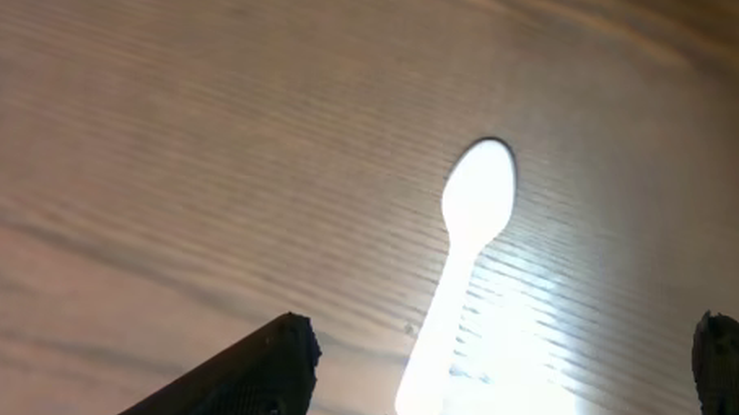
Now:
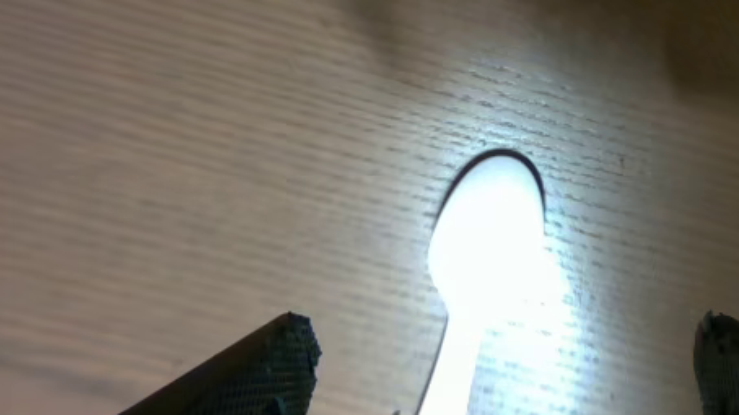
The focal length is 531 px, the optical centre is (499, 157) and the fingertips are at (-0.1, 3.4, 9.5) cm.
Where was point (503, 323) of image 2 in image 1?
[487, 258]
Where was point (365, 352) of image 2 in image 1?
[395, 276]
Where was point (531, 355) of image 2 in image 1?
[508, 284]
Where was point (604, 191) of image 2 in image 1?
[558, 169]
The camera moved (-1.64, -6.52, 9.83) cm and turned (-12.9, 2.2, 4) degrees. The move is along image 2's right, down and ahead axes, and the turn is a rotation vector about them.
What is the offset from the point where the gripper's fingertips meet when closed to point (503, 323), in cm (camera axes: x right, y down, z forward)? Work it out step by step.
In image 1: (487, 258)
Lens distortion: small
Corrected for the turn = (487, 258) rotated by (12.9, -2.2, -4) degrees = (470, 139)
Shift in y = 139 − 323 = -184 px
Pixels from centre = 139 − 157 = -18 px
Depth = (focal length × move down − pixels from centre × move ahead) / shift = (531 × (-6.52) − (-18) × 9.83) / (-184) = (-3462.12 − (-176.94)) / (-184) = -3285.18 / (-184) = 17.9 cm
Right of the camera = (x − centre x) × depth / focal length = (503 − 499) × 17.9 / 531 = 0.1 cm
Down from the camera = (y − centre y) × depth / focal length = (323 − 157) × 17.9 / 531 = 5.6 cm
From the fingertips = (right, down, depth) − fingertips = (0.1, 5.6, 17.9) − (-0.1, 3.4, 9.5) = (0.2, 2.2, 8.4) cm
Between the fingers? no
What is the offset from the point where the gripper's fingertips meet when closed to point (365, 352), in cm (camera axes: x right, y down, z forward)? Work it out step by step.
In image 1: (395, 276)
Lens distortion: small
Corrected for the turn = (395, 276) rotated by (12.9, -2.2, -4) degrees = (381, 163)
Shift in y = 163 − 352 = -189 px
Pixels from centre = 163 − 157 = 6 px
Depth = (focal length × move down − pixels from centre × move ahead) / shift = (531 × (-6.52) − 6 × 9.83) / (-189) = (-3462.12 − 58.98) / (-189) = -3521.1 / (-189) = 18.6 cm
Right of the camera = (x − centre x) × depth / focal length = (365 − 499) × 18.6 / 531 = -4.7 cm
Down from the camera = (y − centre y) × depth / focal length = (352 − 157) × 18.6 / 531 = 6.8 cm
From the fingertips = (right, down, depth) − fingertips = (-4.7, 6.8, 18.6) − (-0.1, 3.4, 9.5) = (-4.6, 3.4, 9.1) cm
Between the fingers? no
